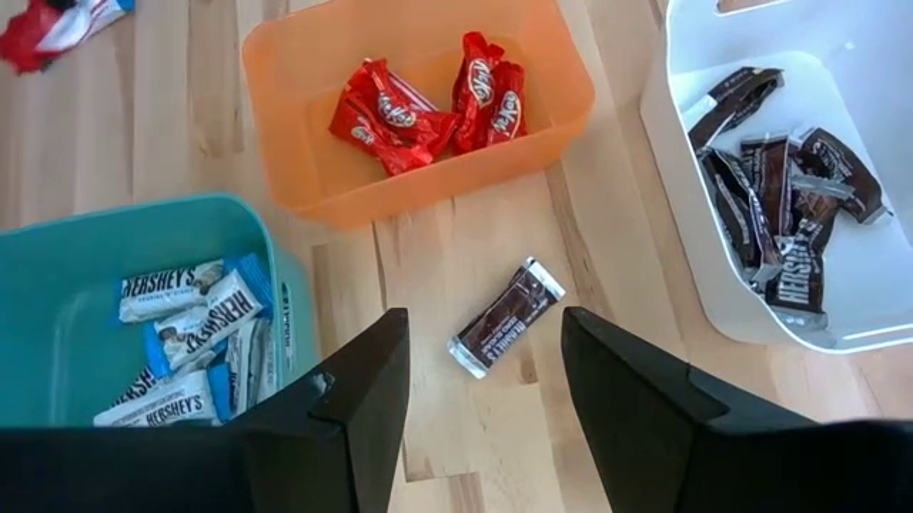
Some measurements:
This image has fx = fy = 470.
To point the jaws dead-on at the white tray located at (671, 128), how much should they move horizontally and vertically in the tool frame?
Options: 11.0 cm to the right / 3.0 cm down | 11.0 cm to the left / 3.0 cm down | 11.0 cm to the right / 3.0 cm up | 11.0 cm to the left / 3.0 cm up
11.0 cm to the right / 3.0 cm up
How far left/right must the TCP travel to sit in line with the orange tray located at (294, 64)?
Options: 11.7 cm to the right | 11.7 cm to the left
11.7 cm to the left
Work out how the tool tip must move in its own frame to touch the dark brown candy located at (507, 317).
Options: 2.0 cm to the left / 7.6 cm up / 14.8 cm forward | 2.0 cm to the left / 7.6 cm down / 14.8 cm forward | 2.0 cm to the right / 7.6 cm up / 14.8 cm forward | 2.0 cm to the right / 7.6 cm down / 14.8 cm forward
2.0 cm to the right / 7.6 cm down / 14.8 cm forward
